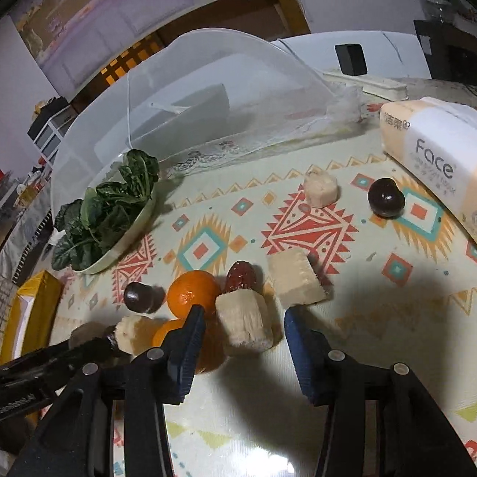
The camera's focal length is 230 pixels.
### From the camera, how far is the pale stubby fruit chunk at [294, 282]?
A) 12.1 cm B) 56.7 cm C) 26.1 cm D) 123.1 cm
A

### Would a 1 cm slot accommodate the pale stubby fruit chunk at [294, 282] widthwise?
A) Yes B) No
B

